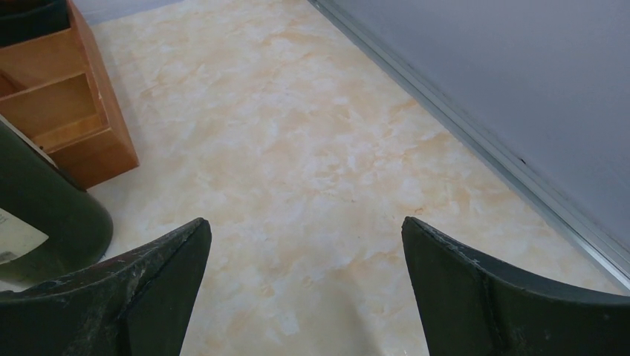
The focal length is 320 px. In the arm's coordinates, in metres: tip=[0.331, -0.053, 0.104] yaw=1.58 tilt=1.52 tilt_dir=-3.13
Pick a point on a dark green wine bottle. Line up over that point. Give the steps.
Dark green wine bottle: at (44, 202)
Spot straight below the gripper: (315, 290)
Gap right in the image ≈ -0.157 m
Gap up in the image ≈ 0.029 m
Image right, in the arm's axes = (cos(yaw), sin(yaw)) = (cos(1.58), sin(1.58)) = (-0.009, 1.000)
Image up, in the arm's axes = (-sin(yaw), cos(yaw)) = (-1.000, -0.009)
Move = gap right × image right + gap up × image up = -0.157 × (-0.009, 1.000) + 0.029 × (-1.000, -0.009) = (-0.028, -0.157) m
New position = tip + move = (0.331, -0.053) + (-0.028, -0.157) = (0.303, -0.210) m
Length of the move = √((-0.028)² + (-0.157)²) = 0.159 m
Lined up before moving (within 0.02 m)? 0.159 ≥ 0.02, so no
